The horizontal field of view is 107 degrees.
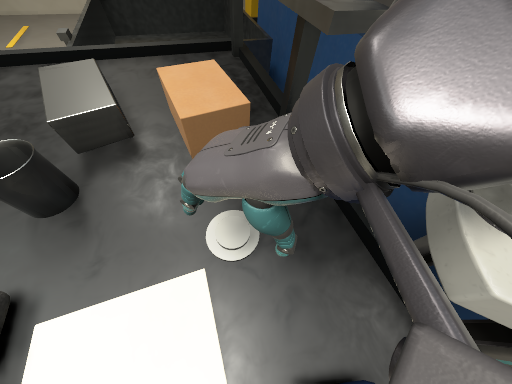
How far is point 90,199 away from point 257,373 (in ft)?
1.412

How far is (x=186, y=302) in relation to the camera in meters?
0.297

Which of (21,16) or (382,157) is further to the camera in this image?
(21,16)

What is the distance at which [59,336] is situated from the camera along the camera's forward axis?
265 millimetres

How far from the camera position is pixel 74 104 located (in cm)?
41.6

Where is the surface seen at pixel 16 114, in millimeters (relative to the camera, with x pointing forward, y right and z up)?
(520, -652, 211)

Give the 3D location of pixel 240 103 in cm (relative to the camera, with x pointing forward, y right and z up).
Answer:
(40.4, -3.3, 18.7)

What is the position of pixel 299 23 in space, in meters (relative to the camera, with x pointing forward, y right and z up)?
(0.358, 0.082, 0.316)

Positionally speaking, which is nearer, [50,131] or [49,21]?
[50,131]

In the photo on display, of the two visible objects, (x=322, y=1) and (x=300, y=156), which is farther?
(x=322, y=1)

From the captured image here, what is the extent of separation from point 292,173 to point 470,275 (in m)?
0.478

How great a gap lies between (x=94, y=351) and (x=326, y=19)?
0.548 metres

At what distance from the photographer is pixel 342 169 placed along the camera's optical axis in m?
0.072

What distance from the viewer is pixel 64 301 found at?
290mm

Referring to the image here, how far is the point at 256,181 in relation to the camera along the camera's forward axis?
0.335ft

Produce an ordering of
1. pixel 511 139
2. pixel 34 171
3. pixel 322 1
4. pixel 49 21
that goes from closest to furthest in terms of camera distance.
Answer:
pixel 511 139, pixel 322 1, pixel 34 171, pixel 49 21

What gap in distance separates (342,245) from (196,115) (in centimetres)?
37.9

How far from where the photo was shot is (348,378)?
26.1 centimetres

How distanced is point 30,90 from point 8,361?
72.8 cm

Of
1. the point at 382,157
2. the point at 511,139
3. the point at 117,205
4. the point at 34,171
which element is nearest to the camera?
the point at 511,139

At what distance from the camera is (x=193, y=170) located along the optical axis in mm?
133

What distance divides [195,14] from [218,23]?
0.339 meters

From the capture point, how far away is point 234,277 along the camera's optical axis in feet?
1.061
